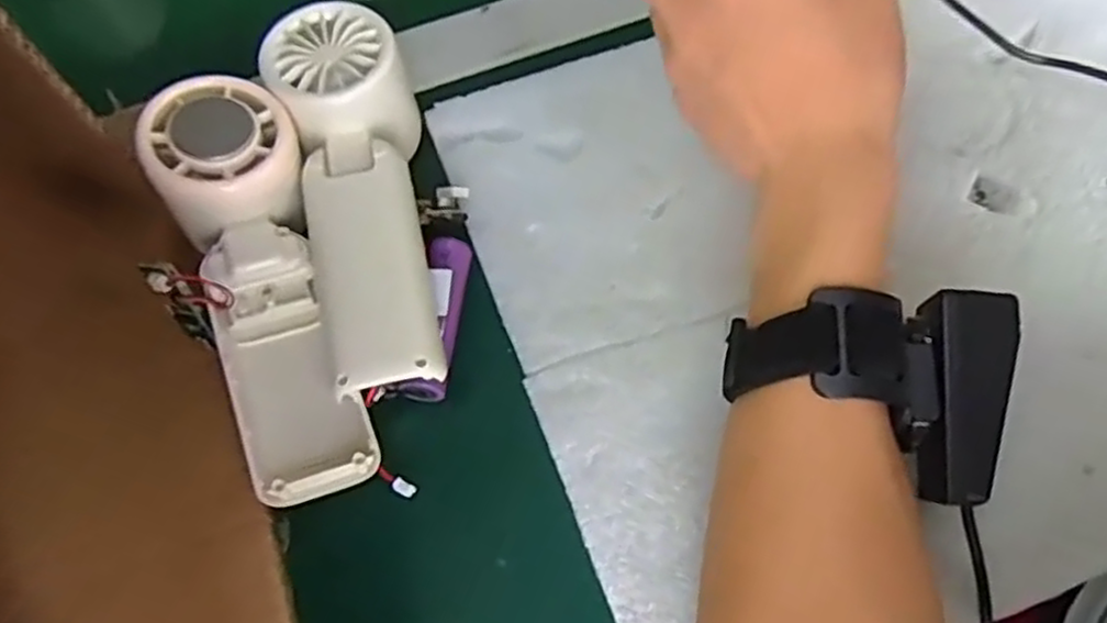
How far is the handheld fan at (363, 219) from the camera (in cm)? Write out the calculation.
Edge pixels: (316, 2), (413, 381)
Real span ≈ 15.5 cm
Span in the image = √((413 - 316)² + (381 - 2)²) = 391 px
Focal length ≈ 770 px
Distance = focal length × real span / span in the image = 770 × 15.5 / 391 = 30.5 cm
